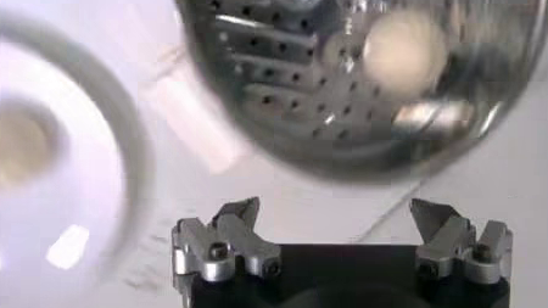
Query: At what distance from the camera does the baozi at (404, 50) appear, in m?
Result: About 0.323 meters.
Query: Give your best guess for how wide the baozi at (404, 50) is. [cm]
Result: About 7.0 centimeters.
